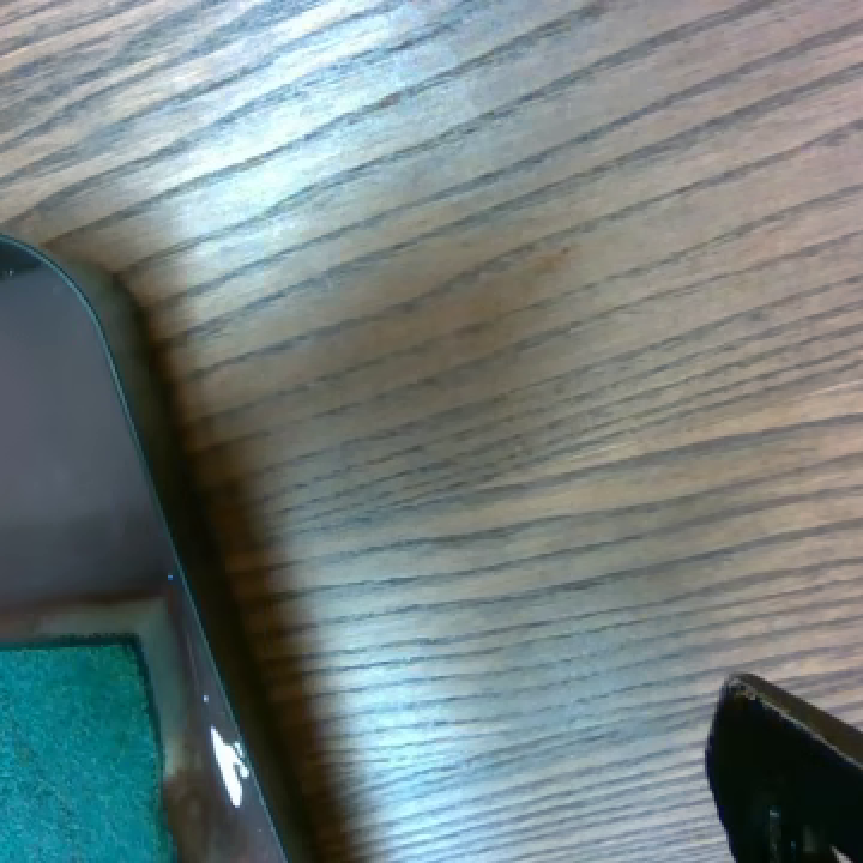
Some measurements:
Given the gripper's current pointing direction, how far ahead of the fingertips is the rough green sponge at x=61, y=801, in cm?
5 cm in the pointing direction.

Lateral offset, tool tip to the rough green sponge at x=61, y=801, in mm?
Roughly 63 mm to the left for the rough green sponge at x=61, y=801.

